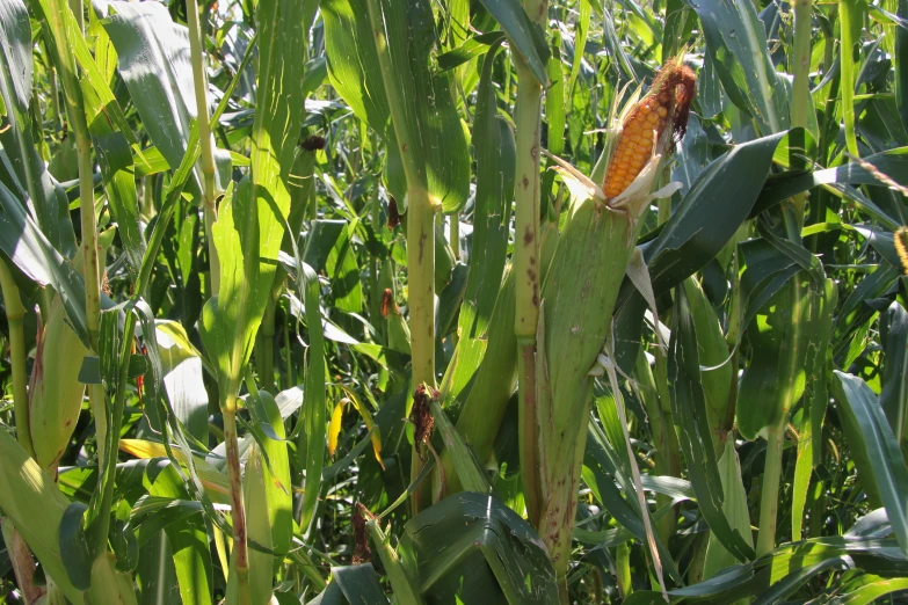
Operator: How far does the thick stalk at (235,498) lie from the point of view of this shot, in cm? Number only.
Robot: 69.1
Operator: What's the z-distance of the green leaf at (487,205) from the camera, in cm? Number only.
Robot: 73.8
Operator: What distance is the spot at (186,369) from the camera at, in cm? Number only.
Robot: 78.0
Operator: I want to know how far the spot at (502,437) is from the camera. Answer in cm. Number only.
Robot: 73.8
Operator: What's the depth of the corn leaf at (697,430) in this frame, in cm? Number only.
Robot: 74.0
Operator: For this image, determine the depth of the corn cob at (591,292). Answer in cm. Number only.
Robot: 65.1
